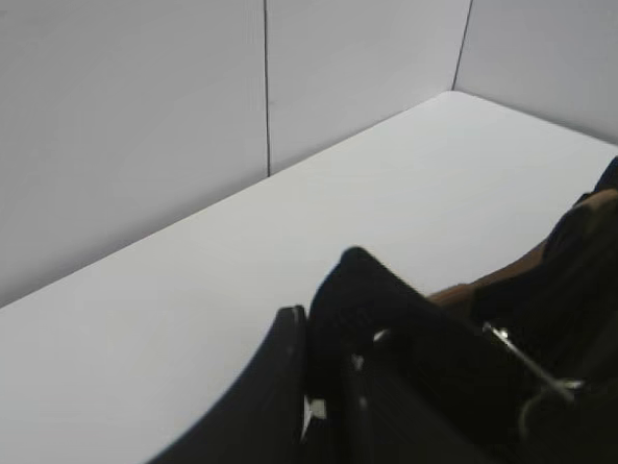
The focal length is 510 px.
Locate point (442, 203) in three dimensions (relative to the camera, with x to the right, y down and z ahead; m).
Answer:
(0.136, -0.029, 0.522)

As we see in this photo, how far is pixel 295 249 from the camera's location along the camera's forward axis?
0.442 meters

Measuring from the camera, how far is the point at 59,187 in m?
0.406

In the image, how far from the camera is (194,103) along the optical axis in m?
0.459

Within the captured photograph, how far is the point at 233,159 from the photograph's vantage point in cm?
52.8

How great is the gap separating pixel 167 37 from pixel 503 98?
539 mm

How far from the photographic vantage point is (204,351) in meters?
0.350

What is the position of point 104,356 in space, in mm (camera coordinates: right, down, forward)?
(-134, 81, 343)

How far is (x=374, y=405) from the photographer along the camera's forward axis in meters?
0.079

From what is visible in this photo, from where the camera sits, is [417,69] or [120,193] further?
[417,69]

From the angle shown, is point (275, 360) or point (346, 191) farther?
point (346, 191)

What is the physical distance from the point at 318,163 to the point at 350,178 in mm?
46

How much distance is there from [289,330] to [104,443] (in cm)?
24.7

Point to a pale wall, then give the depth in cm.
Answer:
(130, 103), 41.4 cm

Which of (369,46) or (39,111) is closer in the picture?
(39,111)

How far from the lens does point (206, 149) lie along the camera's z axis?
1.624 ft

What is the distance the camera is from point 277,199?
502 mm

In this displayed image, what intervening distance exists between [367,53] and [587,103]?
318 millimetres
